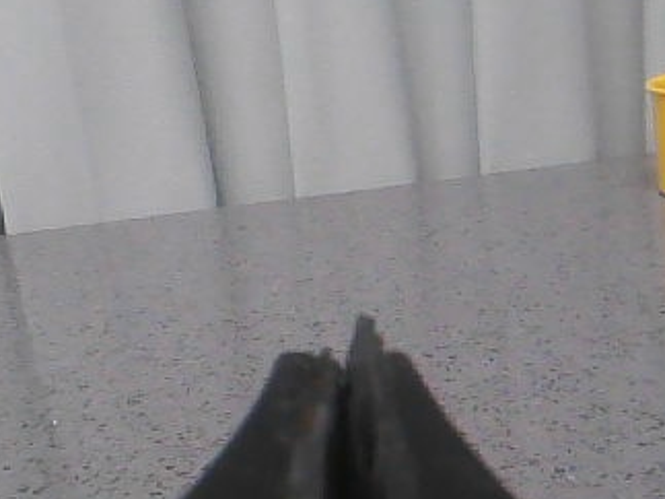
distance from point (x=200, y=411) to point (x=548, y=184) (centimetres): 34.6
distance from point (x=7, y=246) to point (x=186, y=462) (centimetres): 38.6
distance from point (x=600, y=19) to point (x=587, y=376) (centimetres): 38.9
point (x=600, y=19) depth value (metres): 0.707
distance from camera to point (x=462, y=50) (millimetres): 710
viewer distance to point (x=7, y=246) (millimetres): 710
